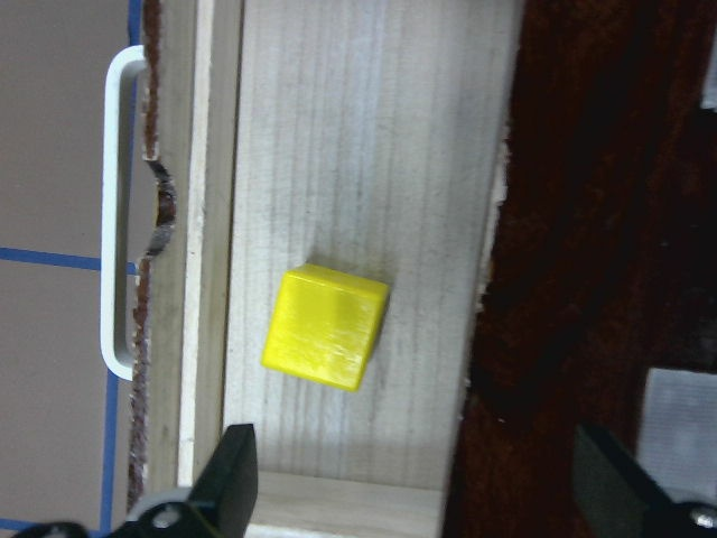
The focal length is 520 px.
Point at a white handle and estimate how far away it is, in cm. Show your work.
Pixel: (128, 64)
Endpoints: (113, 372), (126, 48)
Size in pixels = √((126 − 113)² + (372 − 48)²) = 324 px
Physical size ≈ 16.0 cm
Depth = focal length × physical size ÷ size in pixels = 520 × 16.0 ÷ 324 = 25.7 cm
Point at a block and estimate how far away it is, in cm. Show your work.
Pixel: (327, 316)
Endpoints: (274, 312), (374, 339)
Size in pixels = √((374 − 274)² + (339 − 312)²) = 104 px
Physical size ≈ 4.8 cm
Depth = focal length × physical size ÷ size in pixels = 520 × 4.8 ÷ 104 = 24.0 cm
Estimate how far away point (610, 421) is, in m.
0.201
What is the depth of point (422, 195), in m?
0.278
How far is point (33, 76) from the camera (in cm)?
40.7
